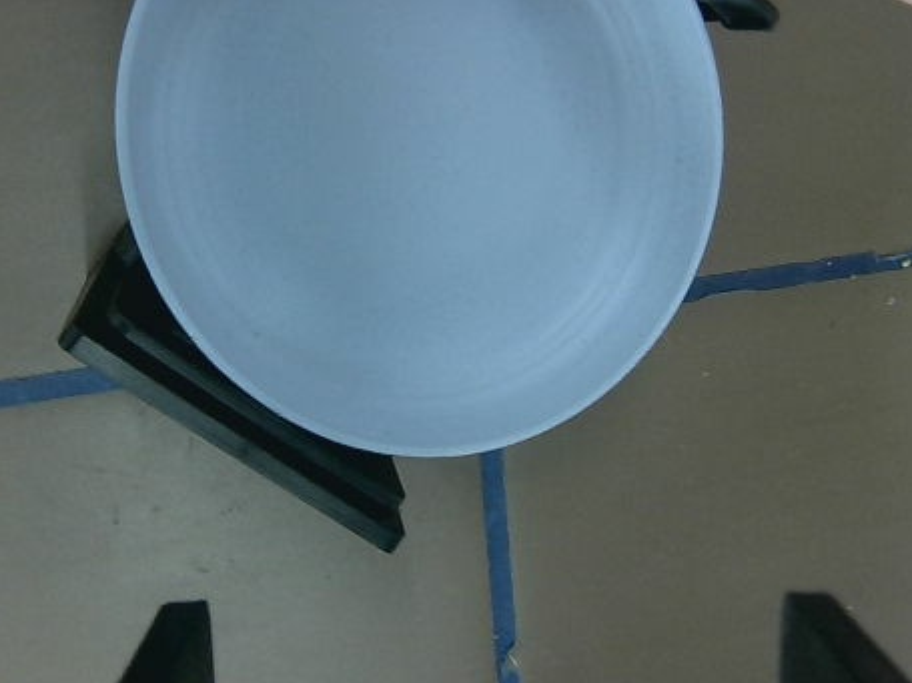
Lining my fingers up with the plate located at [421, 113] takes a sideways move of 1.2 centimetres to the left.
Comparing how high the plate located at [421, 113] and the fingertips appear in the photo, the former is higher.
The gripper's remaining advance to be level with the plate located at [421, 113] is 16.9 centimetres.
